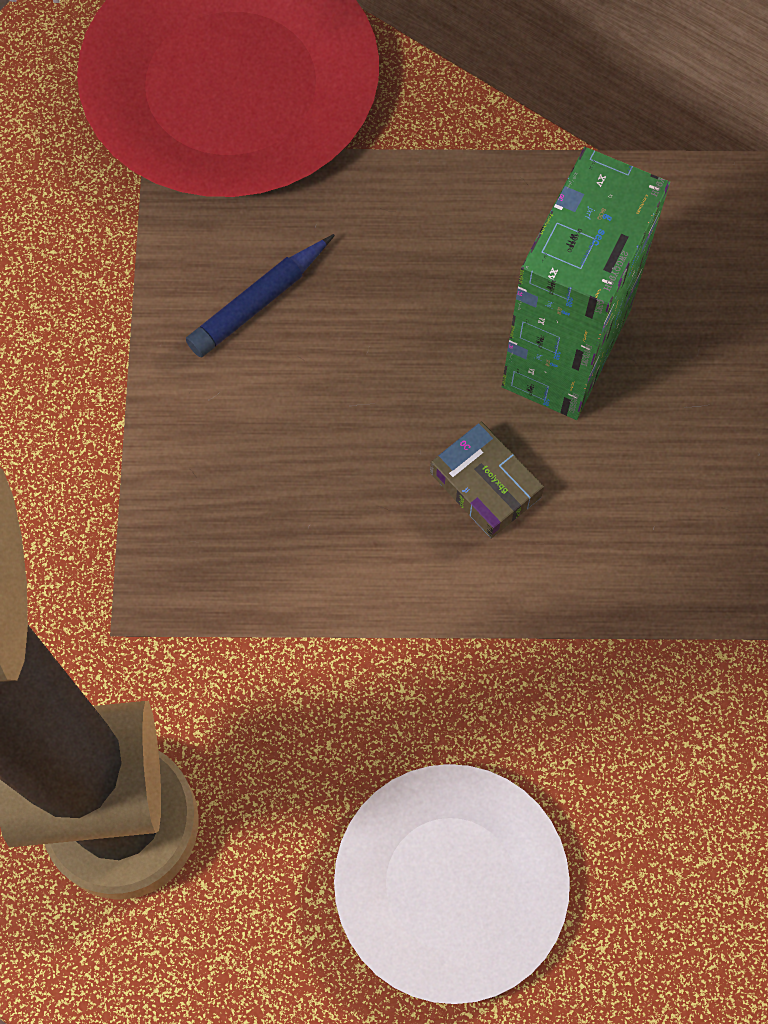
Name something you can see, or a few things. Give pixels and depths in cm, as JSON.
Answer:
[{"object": "marker", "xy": [253, 299], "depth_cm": 116.2}, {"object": "plate", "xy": [451, 884], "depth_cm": 102.9}]

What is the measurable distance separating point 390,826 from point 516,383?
325 millimetres

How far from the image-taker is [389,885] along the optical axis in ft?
3.373

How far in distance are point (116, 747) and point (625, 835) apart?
36.8cm

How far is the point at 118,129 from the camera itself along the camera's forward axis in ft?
3.985

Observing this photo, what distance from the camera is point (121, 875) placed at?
100.0 cm

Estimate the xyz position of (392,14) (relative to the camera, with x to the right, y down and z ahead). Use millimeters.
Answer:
(9, -547, 1762)

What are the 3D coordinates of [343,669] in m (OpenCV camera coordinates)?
(-0.027, 0.107, 1.083)

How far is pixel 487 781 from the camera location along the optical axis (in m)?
1.041

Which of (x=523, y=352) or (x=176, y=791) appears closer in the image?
(x=176, y=791)

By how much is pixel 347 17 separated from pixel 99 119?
210 millimetres

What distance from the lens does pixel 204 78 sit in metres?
1.246

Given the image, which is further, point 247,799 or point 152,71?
point 152,71

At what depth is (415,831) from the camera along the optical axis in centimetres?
104.0

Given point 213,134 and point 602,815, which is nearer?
point 602,815

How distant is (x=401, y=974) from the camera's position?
99.9cm

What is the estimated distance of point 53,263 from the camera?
46.96 inches

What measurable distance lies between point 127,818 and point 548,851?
29.8cm
